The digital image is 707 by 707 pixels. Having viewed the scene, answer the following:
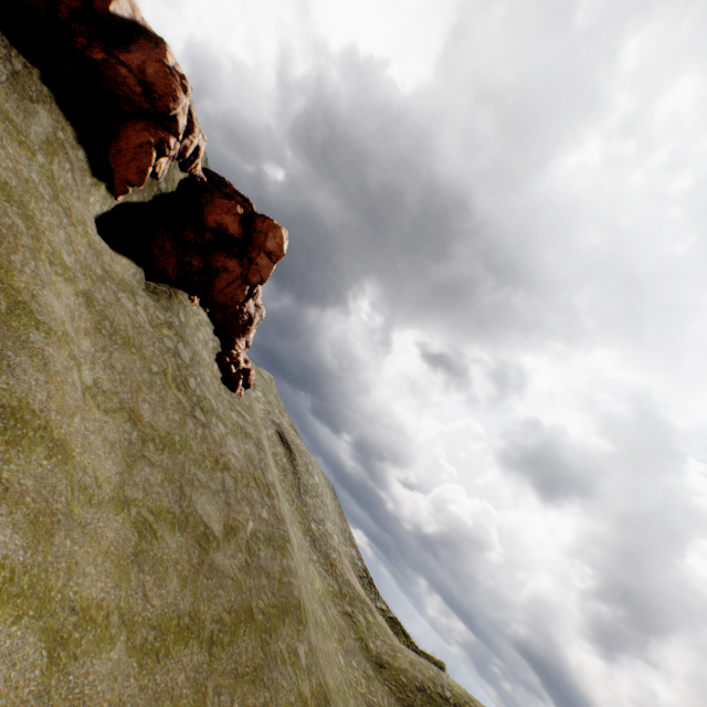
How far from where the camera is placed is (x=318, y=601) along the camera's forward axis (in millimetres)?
25688

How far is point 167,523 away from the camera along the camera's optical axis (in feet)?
39.5

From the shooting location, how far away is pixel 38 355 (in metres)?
8.59

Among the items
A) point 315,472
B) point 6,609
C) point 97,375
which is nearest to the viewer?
point 6,609

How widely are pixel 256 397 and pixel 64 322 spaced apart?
40.2 m

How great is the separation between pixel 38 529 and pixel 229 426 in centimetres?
1280

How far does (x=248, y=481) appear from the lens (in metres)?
18.7

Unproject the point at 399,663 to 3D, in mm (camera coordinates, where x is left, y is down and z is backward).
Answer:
(-3743, 25297, -28859)

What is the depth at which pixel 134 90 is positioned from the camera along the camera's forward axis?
15508 millimetres

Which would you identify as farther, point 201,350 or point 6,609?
point 201,350

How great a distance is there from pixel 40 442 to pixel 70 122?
13297 millimetres

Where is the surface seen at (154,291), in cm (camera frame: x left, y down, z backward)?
(1069, -335, -1895)

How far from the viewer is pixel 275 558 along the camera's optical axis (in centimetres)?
1723

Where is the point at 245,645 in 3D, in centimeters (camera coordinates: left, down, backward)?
(383, 1039, -1257)

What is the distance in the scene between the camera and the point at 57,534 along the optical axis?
7.61 meters

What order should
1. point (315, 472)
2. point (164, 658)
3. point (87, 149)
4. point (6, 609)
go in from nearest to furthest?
1. point (6, 609)
2. point (164, 658)
3. point (87, 149)
4. point (315, 472)

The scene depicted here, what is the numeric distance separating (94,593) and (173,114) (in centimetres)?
1916

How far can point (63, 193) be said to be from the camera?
1308 centimetres

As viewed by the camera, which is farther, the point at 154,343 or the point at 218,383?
the point at 218,383

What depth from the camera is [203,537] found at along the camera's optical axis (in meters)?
13.4

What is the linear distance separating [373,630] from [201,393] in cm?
2722

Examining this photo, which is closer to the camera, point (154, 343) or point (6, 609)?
point (6, 609)

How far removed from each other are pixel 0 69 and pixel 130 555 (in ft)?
51.8
